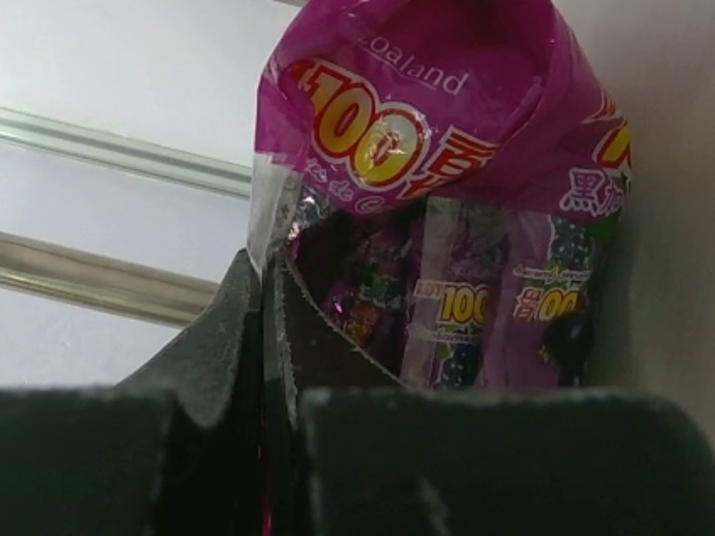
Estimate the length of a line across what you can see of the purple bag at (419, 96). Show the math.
Actual span ~ 8.1 cm
Edge pixels: (259, 96), (607, 96)
Span in the image = 607 - 259 = 348 px
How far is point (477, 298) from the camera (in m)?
0.154
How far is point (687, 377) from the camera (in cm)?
14.3
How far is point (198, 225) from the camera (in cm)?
73.2
